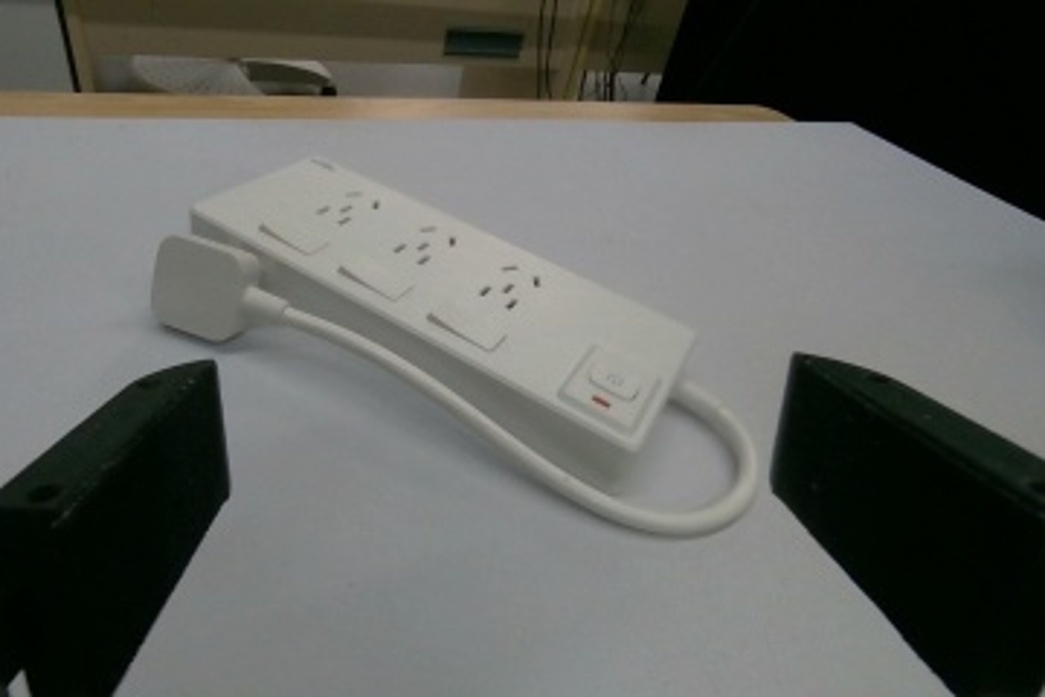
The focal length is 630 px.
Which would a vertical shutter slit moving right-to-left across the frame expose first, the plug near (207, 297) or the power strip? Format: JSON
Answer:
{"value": "the power strip"}
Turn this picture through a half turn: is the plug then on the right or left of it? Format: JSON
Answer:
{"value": "right"}
